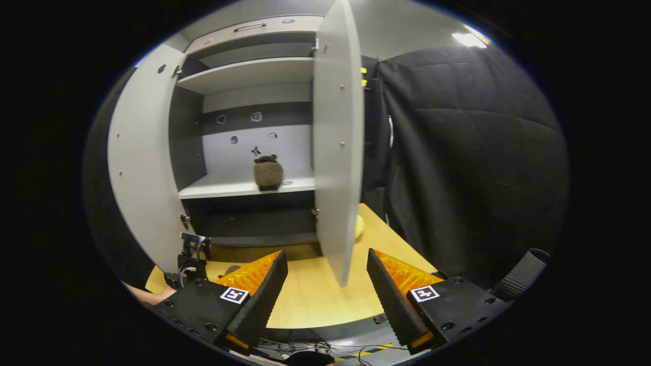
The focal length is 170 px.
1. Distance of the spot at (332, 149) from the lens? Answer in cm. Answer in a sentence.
The spot at (332, 149) lies at roughly 25.4 cm from the camera.
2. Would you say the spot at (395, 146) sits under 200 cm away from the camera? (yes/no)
yes
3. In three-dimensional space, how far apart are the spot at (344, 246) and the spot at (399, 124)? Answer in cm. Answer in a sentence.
In the real scene, the spot at (344, 246) and the spot at (399, 124) are separated by 101.1 cm, point to point.
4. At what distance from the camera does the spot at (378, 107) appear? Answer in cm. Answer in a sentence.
The camera is separated from the spot at (378, 107) by 103.4 cm.
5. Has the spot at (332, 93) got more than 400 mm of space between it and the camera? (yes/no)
no
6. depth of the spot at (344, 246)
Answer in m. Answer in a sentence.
Relative to the camera, the spot at (344, 246) sits at a depth of 0.239 m.
